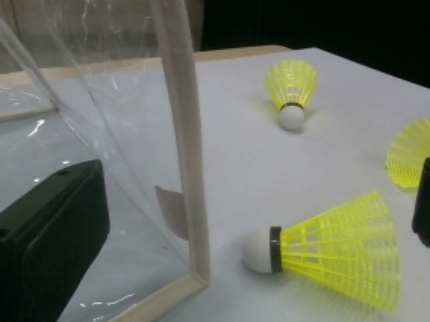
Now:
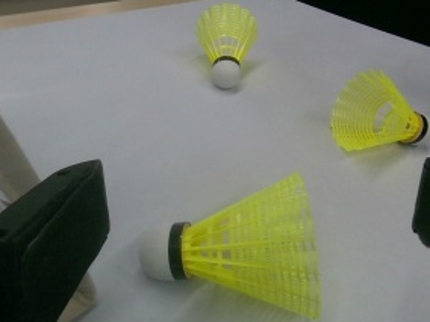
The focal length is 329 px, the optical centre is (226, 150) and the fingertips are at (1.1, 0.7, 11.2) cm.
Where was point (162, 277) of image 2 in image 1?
[261, 268]
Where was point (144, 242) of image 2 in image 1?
[247, 238]
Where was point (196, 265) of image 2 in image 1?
[290, 259]
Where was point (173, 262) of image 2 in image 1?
[273, 254]
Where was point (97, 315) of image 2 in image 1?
[210, 293]
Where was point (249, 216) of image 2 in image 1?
[337, 221]
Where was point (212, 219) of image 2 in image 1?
[304, 224]
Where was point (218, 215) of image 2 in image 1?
[309, 221]
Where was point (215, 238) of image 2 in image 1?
[309, 237]
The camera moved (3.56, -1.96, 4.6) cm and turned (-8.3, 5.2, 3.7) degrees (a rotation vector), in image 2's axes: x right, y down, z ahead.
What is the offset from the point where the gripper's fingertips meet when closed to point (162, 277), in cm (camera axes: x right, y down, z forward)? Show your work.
In image 1: (261, 268)
Lens distortion: small
With the camera's turn undone = (261, 268) rotated by (8.3, -5.2, -3.7) degrees = (236, 215)
Disparity in x = 236 - 162 = 74 px
Pixels from centre = 236 - 226 = 10 px
Depth = (focal length · move right - pixels from centre · move ahead) / disparity = (329 · 3.56 - 10 · 4.6) / 74 = (1171.24 - 46) / 74 = 1125.24 / 74 = 15.2 cm
Right of the camera = (x - centre x) · depth / focal length = (162 - 226) · 15.2 / 329 = -3.0 cm
Down from the camera = (y - centre y) · depth / focal length = (277 - 150) · 15.2 / 329 = 5.9 cm
Offset = (right, down, depth) - fingertips = (-3.0, 5.9, 15.2) - (1.1, 0.7, 11.2) = (-4.1, 5.2, 4.0) cm
Would closing now pinch that exact spot? no
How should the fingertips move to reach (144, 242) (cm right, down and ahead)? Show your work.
In image 1: (247, 238)
Lens distortion: small
With the camera's turn undone = (247, 238) rotated by (8.3, -5.2, -3.7) degrees = (221, 188)
Disparity in x = 221 - 144 = 77 px
Pixels from centre = 221 - 226 = -5 px
Depth = (focal length · move right - pixels from centre · move ahead) / disparity = (329 · 3.56 - (-5) · 4.6) / 77 = (1171.24 - (-23)) / 77 = 1194.24 / 77 = 15.5 cm
Right of the camera = (x - centre x) · depth / focal length = (144 - 226) · 15.5 / 329 = -3.9 cm
Down from the camera = (y - centre y) · depth / focal length = (242 - 150) · 15.5 / 329 = 4.3 cm
Offset = (right, down, depth) - fingertips = (-3.9, 4.3, 15.5) - (1.1, 0.7, 11.2) = (-5.0, 3.6, 4.3) cm
Would closing now pinch that exact spot? no
